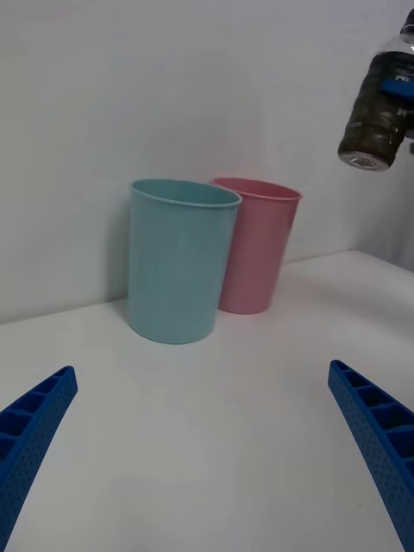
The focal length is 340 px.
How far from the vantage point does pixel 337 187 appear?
34.09 inches

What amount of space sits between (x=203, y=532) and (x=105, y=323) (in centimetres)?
32.7

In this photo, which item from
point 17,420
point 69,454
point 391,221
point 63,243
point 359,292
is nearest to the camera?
point 17,420

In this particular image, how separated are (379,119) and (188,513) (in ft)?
1.326

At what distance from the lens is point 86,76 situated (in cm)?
45.0

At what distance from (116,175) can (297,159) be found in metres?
0.416

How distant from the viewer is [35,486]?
0.282 meters

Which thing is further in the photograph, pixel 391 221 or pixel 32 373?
pixel 391 221

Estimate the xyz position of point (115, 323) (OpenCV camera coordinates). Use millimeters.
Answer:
(-140, 71, 524)

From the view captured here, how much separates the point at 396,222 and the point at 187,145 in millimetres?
831

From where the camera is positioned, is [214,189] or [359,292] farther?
[359,292]

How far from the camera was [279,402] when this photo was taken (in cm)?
40.8

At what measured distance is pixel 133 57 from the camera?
475 millimetres

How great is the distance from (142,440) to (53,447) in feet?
0.272

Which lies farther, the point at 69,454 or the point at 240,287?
the point at 240,287

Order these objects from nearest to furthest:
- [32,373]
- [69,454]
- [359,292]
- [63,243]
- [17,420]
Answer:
[17,420] < [69,454] < [32,373] < [63,243] < [359,292]

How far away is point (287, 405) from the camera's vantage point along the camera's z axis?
40.3cm

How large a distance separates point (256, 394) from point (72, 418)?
21.2cm

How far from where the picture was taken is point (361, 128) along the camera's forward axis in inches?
13.46

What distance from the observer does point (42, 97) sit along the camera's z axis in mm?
432

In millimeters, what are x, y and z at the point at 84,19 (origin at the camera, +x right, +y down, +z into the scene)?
(-155, -331, 430)

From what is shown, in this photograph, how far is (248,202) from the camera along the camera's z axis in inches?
20.57

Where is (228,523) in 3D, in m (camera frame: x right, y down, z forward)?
(0.018, 0.201, 0.273)
